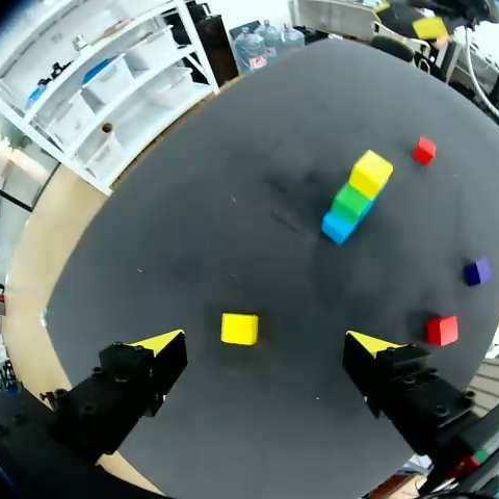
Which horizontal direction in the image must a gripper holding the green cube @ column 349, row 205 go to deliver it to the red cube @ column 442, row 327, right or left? Right.
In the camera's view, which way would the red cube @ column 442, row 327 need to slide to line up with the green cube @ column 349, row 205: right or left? Left.
